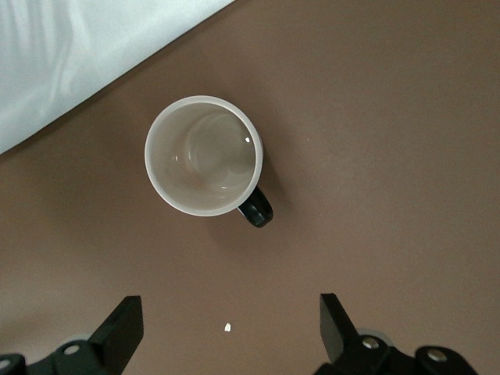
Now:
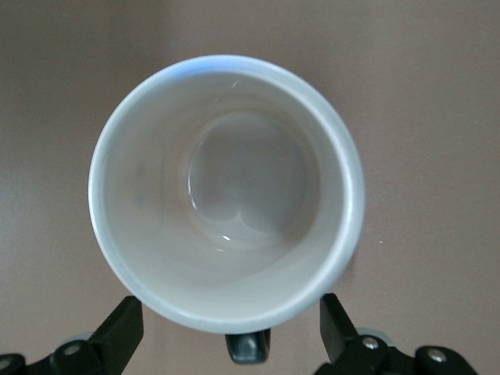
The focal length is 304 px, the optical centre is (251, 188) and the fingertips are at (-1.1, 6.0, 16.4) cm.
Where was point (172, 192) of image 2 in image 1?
[189, 178]
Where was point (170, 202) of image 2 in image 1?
[191, 184]
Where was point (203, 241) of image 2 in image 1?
[218, 194]
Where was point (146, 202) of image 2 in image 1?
[180, 185]
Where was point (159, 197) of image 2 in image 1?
[183, 182]
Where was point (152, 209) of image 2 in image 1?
[184, 187]
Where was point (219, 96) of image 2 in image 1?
[182, 119]
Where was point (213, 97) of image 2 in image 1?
[179, 121]
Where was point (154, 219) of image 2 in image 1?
[188, 191]
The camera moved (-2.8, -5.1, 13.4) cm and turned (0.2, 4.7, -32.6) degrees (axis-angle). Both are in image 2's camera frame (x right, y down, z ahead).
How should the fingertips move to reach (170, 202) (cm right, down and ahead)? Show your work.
Match in image 1: (191, 184)
Lens distortion: small
Without the rotation = (191, 184) rotated by (-0.2, -4.7, 32.6) degrees = (178, 146)
Disparity in y = 146 - 202 = -56 px
Pixels from centre = 146 - 188 = -42 px
Depth = (focal length * move down - pixels from centre * move ahead) / disparity = (304 * (-5.1) - (-42) * 13.4) / (-56) = (-1550.4 - (-562.8)) / (-56) = -987.6 / (-56) = 17.6 cm
Right of the camera = (x - centre x) * depth / focal length = (170 - 251) * 17.6 / 304 = -4.7 cm
Down from the camera = (y - centre y) * depth / focal length = (202 - 188) * 17.6 / 304 = 0.8 cm
Offset = (right, down, depth) - fingertips = (-4.7, 0.8, 17.6) - (-1.1, 6.0, 16.4) = (-3.6, -5.2, 1.2) cm
Between the fingers? no
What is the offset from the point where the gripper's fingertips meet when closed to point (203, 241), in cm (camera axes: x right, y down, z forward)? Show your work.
Match in image 1: (218, 194)
Lens distortion: small
Without the rotation = (218, 194) rotated by (-0.2, -4.7, 32.6) degrees = (196, 169)
Disparity in y = 169 - 241 = -72 px
Pixels from centre = 169 - 188 = -19 px
Depth = (focal length * move down - pixels from centre * move ahead) / disparity = (304 * (-5.1) - (-19) * 13.4) / (-72) = (-1550.4 - (-254.6)) / (-72) = -1295.8 / (-72) = 18.0 cm
Right of the camera = (x - centre x) * depth / focal length = (203 - 251) * 18.0 / 304 = -2.8 cm
Down from the camera = (y - centre y) * depth / focal length = (241 - 188) * 18.0 / 304 = 3.1 cm
Offset = (right, down, depth) - fingertips = (-2.8, 3.1, 18.0) - (-1.1, 6.0, 16.4) = (-1.7, -2.9, 1.6) cm
Between the fingers? no
